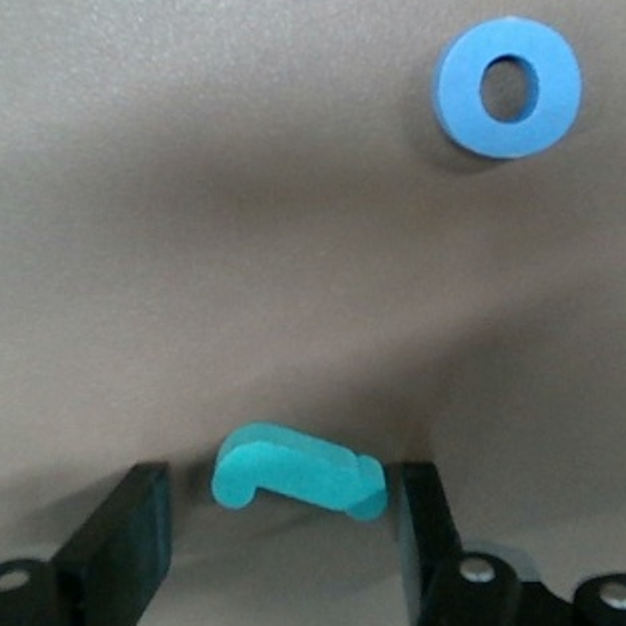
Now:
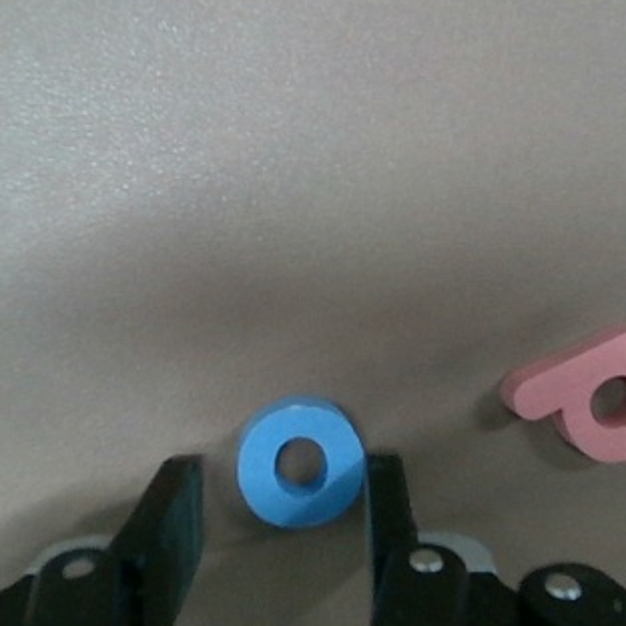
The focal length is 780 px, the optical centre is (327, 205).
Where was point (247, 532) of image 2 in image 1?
[437, 170]
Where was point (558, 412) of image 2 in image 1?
out of view
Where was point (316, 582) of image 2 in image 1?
[506, 231]
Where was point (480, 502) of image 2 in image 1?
out of view
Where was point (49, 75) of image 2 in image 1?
out of view
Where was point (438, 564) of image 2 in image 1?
on the gripper
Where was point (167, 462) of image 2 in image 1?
on the gripper
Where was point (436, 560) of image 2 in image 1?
on the gripper
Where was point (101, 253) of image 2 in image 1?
out of view
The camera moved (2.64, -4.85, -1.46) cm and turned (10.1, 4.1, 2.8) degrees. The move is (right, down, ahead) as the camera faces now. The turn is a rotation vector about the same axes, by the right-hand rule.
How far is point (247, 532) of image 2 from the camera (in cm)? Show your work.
Match in image 1: (437, 170)
Lens distortion: small
With the camera's turn undone = (437, 170) rotated by (-10.1, -4.1, -2.8) degrees = (383, 304)
Shift in y = 304 - 532 = -228 px
Pixels from centre = 304 - 205 = 99 px
Depth = (focal length * move down - pixels from centre * move ahead) / shift = (780 * (-4.85) - 99 * (-1.46)) / (-228) = (-3783 - (-144.54)) / (-228) = -3638.46 / (-228) = 16.0 cm
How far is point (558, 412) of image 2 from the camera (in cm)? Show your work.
Match in image 1: out of view, so can't triangulate
Estimated depth ~ 16.1 cm
